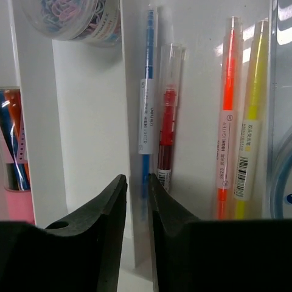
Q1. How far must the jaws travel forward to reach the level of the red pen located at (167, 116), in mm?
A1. around 39 mm

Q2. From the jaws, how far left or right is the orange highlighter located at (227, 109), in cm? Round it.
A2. 5 cm right

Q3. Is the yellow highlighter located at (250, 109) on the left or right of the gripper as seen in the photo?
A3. right

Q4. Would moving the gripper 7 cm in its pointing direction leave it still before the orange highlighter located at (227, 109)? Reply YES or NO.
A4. NO

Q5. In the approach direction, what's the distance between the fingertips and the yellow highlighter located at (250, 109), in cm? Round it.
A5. around 2 cm

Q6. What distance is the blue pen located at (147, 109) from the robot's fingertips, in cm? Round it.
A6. around 5 cm

